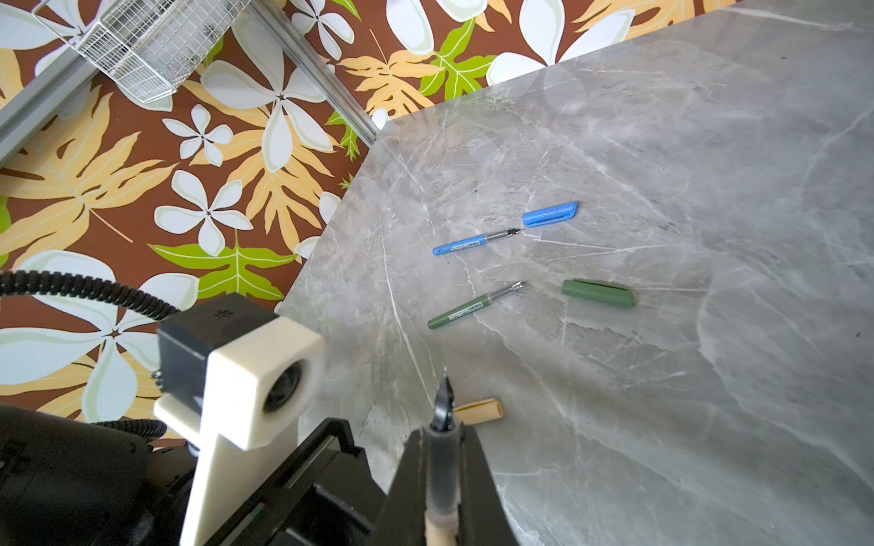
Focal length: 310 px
### Forward distance along the approach axis, fingertips to the green pen at 493,296 (cm)?
22.1 cm in the pointing direction.

### Tell me whether the green cap at 596,290 sits left of the fingers.
nope

### From the wrist camera view, how far is the blue pen at 487,237 from the fingertips (cm)?
Close to 29.7 cm.

### Find the depth of the green cap at 596,290. Measure in cm.
I'd say 26.8 cm.

### How far the fingers are from the blue cap at 560,213 (cm)?
Around 29.0 cm to the blue cap at 560,213.

### For alignment with the green pen at 493,296, what lateral step should the arm take (cm)?
It's 6.0 cm right.

